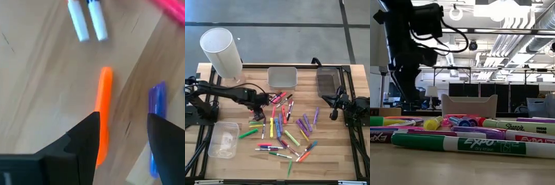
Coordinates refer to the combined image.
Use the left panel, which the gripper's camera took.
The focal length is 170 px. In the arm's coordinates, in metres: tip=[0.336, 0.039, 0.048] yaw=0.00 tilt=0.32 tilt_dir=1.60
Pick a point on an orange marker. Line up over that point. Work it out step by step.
Orange marker: pixel (103, 109)
Going straight down, the gripper lands at: (123, 111)
Gap right in the image: about -0.018 m
Gap up in the image: about 0.003 m
Image right, in the arm's axes = (cos(yaw), sin(yaw)) = (cos(0.00), sin(0.00)) = (1.000, 0.000)
Image up, in the arm's axes = (-sin(yaw), cos(yaw)) = (0.000, 1.000)
Move = gap right * image right + gap up * image up = -0.018 * (1.000, 0.000) + 0.003 * (0.000, 1.000) = (-0.018, 0.003) m
Target = tip + move = (0.336, 0.039) + (-0.018, 0.003) = (0.318, 0.042) m
Length of the move = sqrt((-0.018)^2 + 0.003^2) = 0.018 m
Lined up to begin with (within 0.02 m)? 0.018 < 0.02, so yes
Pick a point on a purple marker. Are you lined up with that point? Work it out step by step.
Purple marker: pixel (157, 109)
Going straight down, the gripper lands at: (123, 111)
Gap right in the image: about 0.029 m
Gap up in the image: about 0.003 m
Image right, in the arm's axes = (cos(yaw), sin(yaw)) = (cos(0.00), sin(0.00)) = (1.000, 0.000)
Image up, in the arm's axes = (-sin(yaw), cos(yaw)) = (0.000, 1.000)
Move = gap right * image right + gap up * image up = 0.029 * (1.000, 0.000) + 0.003 * (0.000, 1.000) = (0.029, 0.003) m
Target = tip + move = (0.336, 0.039) + (0.029, 0.003) = (0.365, 0.042) m
Length of the move = sqrt(0.029^2 + 0.003^2) = 0.029 m
Lined up (within 0.02 m)? 0.029 >= 0.02, so no
